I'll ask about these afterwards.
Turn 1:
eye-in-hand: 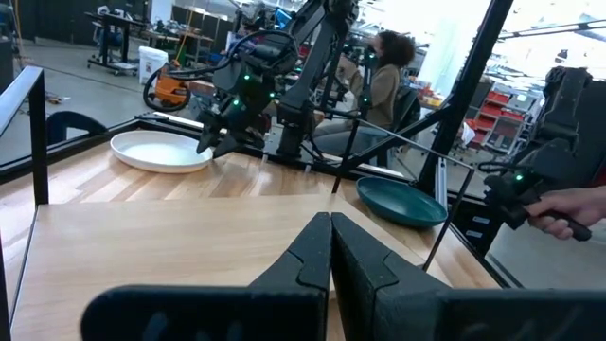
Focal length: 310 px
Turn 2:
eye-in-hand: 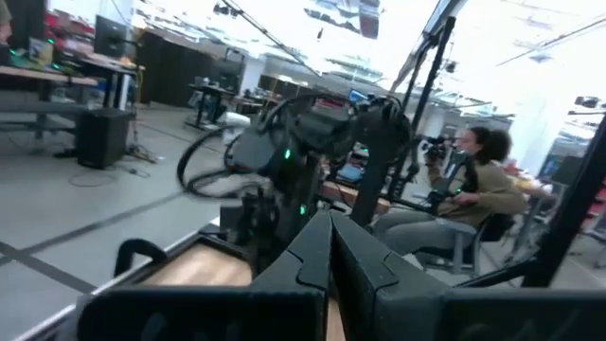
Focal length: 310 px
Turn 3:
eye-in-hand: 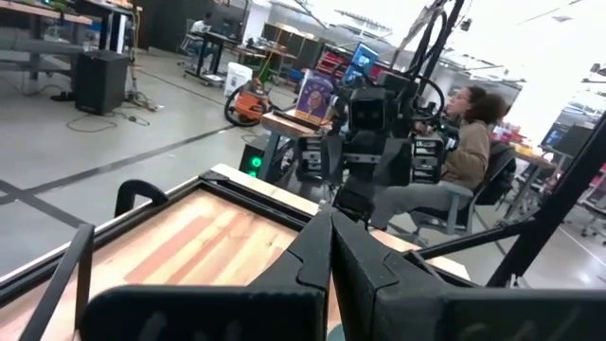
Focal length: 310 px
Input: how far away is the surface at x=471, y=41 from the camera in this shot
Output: 459.2 cm
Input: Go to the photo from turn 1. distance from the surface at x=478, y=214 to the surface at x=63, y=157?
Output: 93.4 cm
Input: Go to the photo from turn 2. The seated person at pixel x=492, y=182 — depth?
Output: 192.0 cm
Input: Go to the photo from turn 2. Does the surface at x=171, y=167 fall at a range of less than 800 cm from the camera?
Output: yes
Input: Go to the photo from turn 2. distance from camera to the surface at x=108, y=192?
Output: 284.8 cm
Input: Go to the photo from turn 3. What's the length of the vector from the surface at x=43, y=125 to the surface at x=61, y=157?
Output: 62.8 cm
